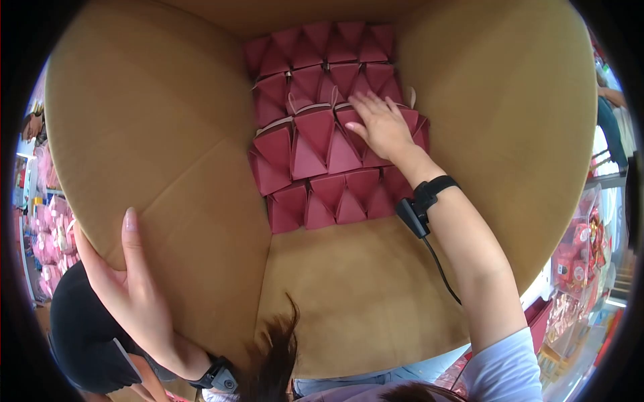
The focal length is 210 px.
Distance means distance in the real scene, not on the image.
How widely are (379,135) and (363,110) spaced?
0.066 m

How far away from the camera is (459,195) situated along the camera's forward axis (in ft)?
0.755

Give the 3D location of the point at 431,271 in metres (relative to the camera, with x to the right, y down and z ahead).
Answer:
(0.200, 0.134, 0.349)

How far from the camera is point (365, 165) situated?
44.5 cm

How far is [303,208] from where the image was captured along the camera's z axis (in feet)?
1.633

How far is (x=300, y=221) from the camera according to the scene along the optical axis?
51.8 centimetres

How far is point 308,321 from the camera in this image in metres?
0.319

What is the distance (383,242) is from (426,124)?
0.936 feet

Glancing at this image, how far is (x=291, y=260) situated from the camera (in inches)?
17.78

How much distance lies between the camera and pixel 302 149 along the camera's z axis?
0.433 m

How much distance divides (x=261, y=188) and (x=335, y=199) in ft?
0.582

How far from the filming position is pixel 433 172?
260 mm

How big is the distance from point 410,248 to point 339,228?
18.5 cm

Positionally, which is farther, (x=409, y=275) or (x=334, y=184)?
(x=334, y=184)

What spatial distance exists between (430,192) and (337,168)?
0.237 metres

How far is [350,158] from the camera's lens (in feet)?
1.439

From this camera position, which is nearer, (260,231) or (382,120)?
(382,120)

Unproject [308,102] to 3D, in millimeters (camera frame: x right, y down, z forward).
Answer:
(-54, -265, 499)

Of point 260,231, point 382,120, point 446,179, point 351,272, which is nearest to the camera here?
point 446,179

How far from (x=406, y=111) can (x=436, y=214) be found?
0.262 meters

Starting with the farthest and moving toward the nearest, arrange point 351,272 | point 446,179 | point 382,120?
point 351,272
point 382,120
point 446,179

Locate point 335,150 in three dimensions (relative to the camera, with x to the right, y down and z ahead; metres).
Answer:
(0.015, -0.113, 0.435)
